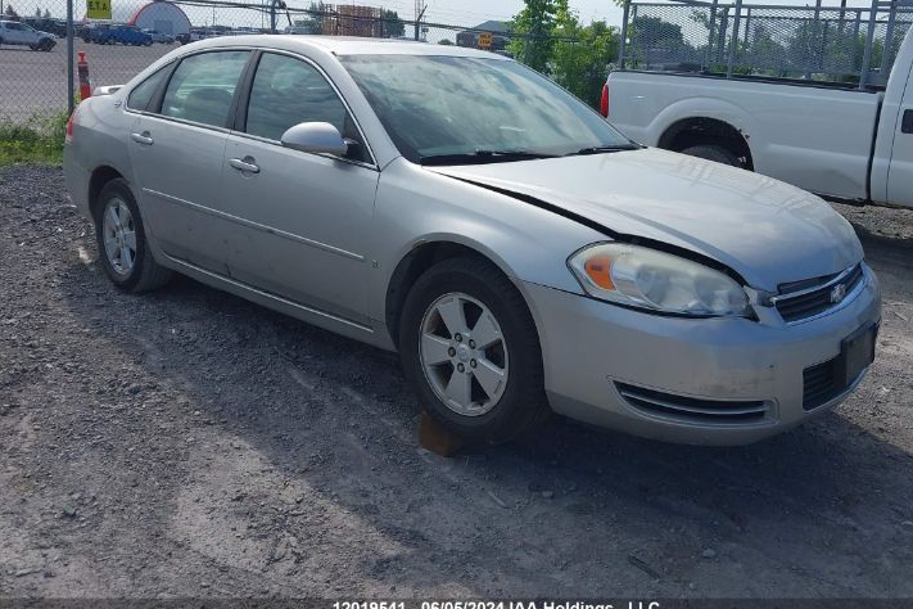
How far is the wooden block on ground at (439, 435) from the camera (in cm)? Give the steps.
Endpoints: (419, 417), (463, 451)
Real size ≈ 21.8 cm
Size in pixels = √((463 - 419)² + (451 - 417)²) = 56 px
Focal length ≈ 960 px
Distance from the camera = focal length × real size / size in pixels = 960 × 21.8 / 56 = 373.7 cm
